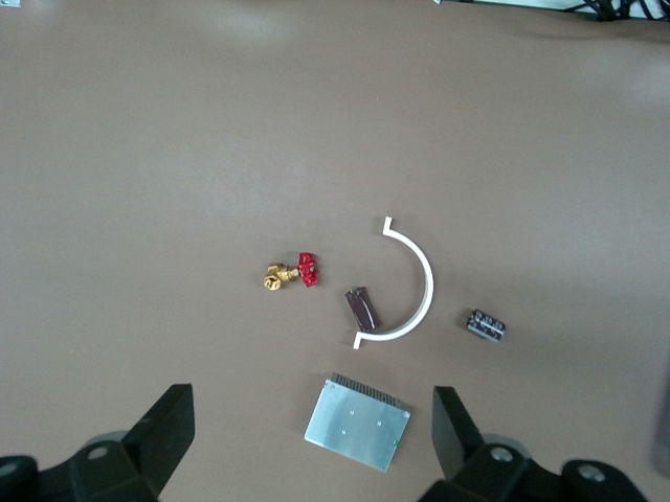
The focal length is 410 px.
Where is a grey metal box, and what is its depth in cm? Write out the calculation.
Pixel: (359, 423)
Opposite edges: (316, 404), (400, 439)
Span in pixels = √((400 - 316)² + (439 - 404)²) = 91 px
True span ≈ 13.1 cm
Depth = focal length × true span / span in pixels = 410 × 13.1 / 91 = 59.0 cm
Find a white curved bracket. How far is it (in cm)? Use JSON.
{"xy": [375, 337], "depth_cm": 58.9}
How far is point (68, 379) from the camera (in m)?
0.658
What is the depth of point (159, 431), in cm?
12.2
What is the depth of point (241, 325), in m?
0.630
